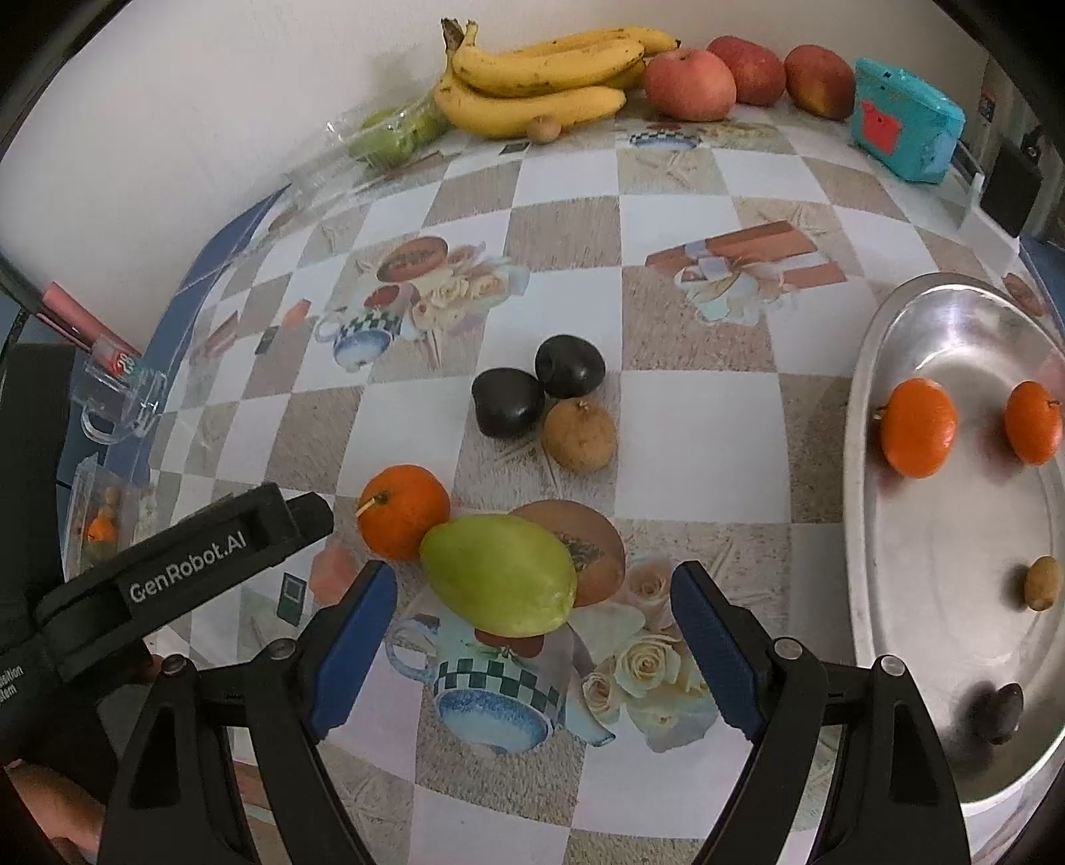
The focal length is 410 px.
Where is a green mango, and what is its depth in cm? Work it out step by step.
Location: (500, 571)
Edges: (498, 514), (498, 635)
Apparent size = 635 - 514 = 121 px
Physical size: about 3.7 cm
Distance = focal length * physical size / apparent size = 410 * 3.7 / 121 = 12.5 cm
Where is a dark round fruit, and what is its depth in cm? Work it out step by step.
Location: (571, 367)
Edges: (535, 370), (604, 360)
Apparent size = sqrt((604 - 535)^2 + (370 - 360)^2) = 70 px
Physical size: about 2.7 cm
Distance = focal length * physical size / apparent size = 410 * 2.7 / 70 = 15.8 cm
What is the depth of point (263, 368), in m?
0.24
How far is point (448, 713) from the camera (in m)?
0.13
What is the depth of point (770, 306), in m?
0.15
